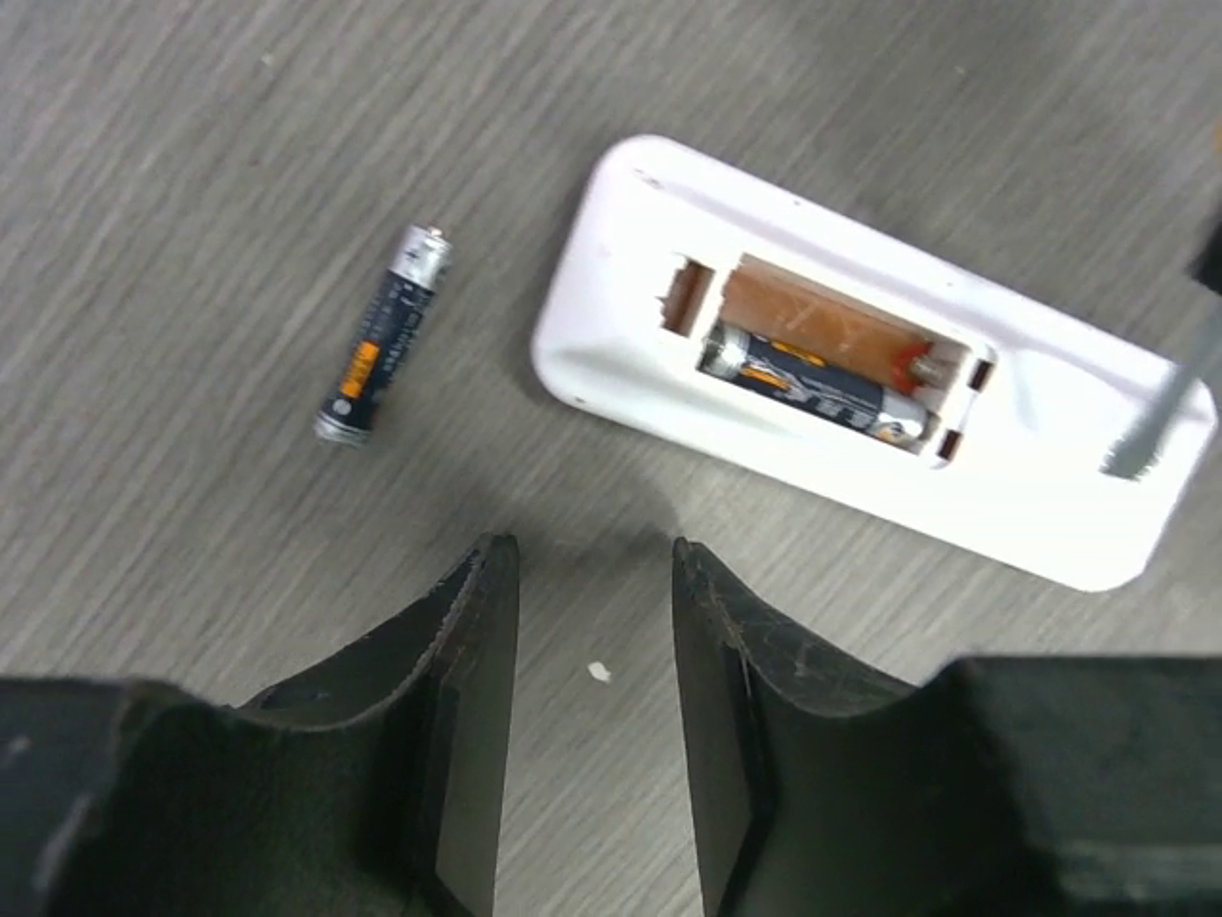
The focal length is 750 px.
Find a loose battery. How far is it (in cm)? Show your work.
Pixel: (384, 335)
Endpoints: (334, 441), (436, 227)
Span in pixels = sqrt((436 - 334)^2 + (441 - 227)^2) = 237 px
Physical span ≈ 4.3 cm
Depth = focal length * physical span / span in pixels = 750 * 4.3 / 237 = 13.6 cm
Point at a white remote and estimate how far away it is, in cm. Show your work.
Pixel: (1072, 476)
Endpoints: (819, 493), (925, 252)
Span in pixels = sqrt((925 - 819)^2 + (493 - 252)^2) = 263 px
Physical span ≈ 4.9 cm
Depth = focal length * physical span / span in pixels = 750 * 4.9 / 263 = 14.0 cm
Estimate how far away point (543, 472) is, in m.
0.151
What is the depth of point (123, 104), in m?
0.130
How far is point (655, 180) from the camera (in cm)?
12.5
